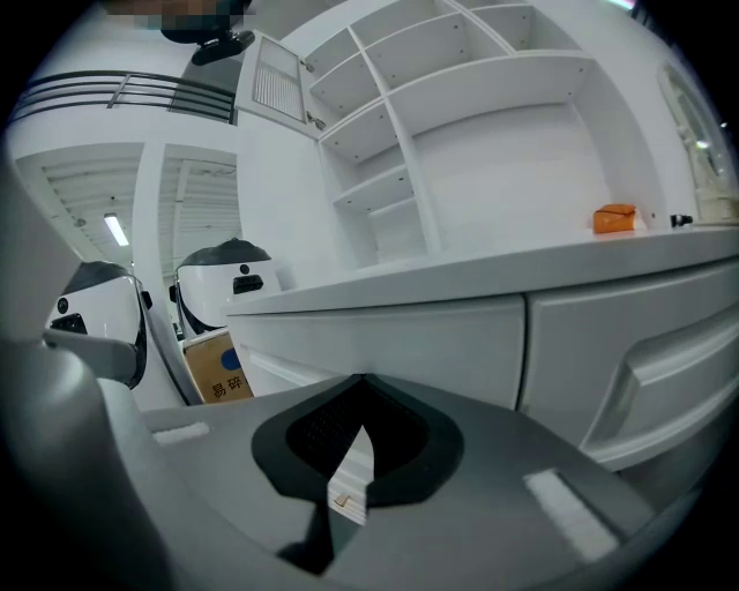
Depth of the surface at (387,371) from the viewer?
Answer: about 108 mm
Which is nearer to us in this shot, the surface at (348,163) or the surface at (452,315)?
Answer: the surface at (452,315)
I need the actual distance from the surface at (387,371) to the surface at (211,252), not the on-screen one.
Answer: about 949 mm
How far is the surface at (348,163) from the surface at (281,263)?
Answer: about 791 mm
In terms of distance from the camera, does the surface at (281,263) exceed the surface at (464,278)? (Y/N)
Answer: Y
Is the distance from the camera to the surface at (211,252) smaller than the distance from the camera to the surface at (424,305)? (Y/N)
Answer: N
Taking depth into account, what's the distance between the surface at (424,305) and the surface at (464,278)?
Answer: about 26 mm
